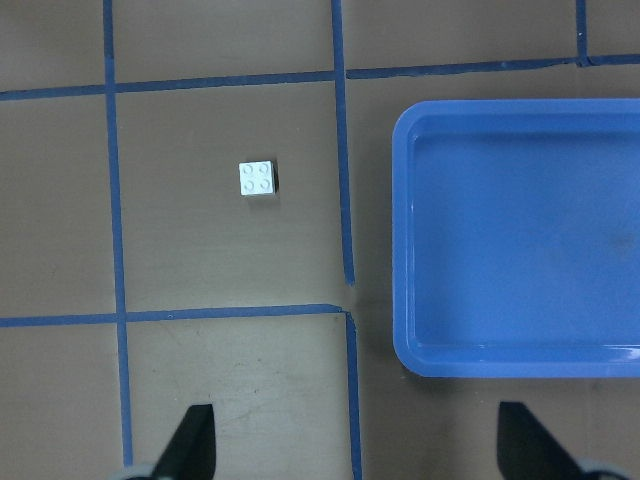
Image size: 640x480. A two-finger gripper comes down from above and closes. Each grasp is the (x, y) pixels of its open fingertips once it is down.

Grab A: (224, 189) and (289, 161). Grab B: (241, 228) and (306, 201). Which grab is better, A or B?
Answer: A

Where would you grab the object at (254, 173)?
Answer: [[231, 181], [284, 177]]

